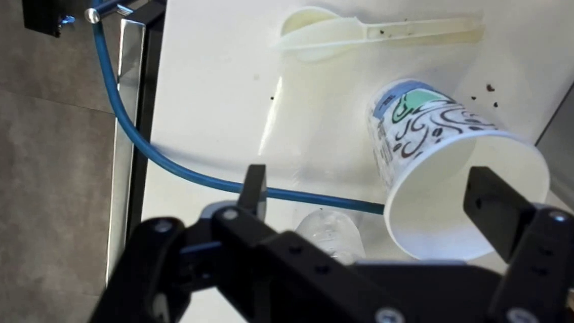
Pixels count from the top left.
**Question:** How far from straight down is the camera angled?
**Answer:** 33 degrees

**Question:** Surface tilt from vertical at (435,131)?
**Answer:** 7 degrees

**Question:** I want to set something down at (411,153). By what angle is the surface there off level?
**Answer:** 81 degrees

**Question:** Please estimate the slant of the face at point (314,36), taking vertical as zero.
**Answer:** 87 degrees

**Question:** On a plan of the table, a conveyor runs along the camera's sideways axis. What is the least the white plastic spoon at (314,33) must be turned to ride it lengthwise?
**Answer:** 0 degrees

